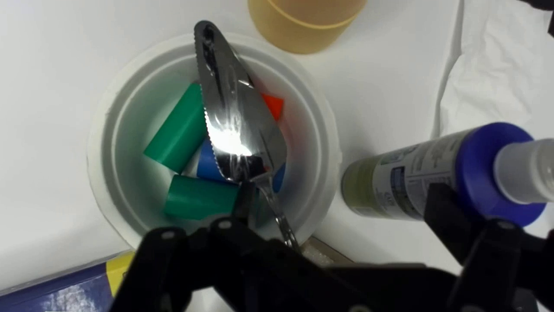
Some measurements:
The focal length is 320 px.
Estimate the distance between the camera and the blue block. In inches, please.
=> around 8.3 inches
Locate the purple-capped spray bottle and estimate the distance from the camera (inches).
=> column 398, row 178, 7.6 inches
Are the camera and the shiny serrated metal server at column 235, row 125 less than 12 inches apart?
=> yes
